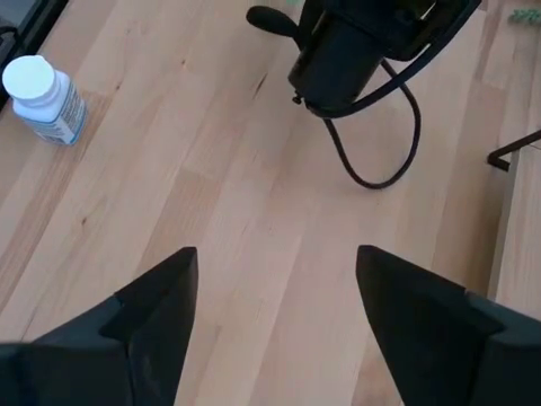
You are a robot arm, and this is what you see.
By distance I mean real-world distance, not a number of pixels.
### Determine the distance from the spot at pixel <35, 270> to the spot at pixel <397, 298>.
About 34.6 cm

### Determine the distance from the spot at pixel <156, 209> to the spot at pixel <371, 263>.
About 29.2 cm

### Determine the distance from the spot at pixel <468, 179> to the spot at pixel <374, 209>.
About 12.2 cm

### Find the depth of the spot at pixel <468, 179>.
About 43.3 cm

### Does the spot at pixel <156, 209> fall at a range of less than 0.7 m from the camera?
Yes

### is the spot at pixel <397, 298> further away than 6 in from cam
No

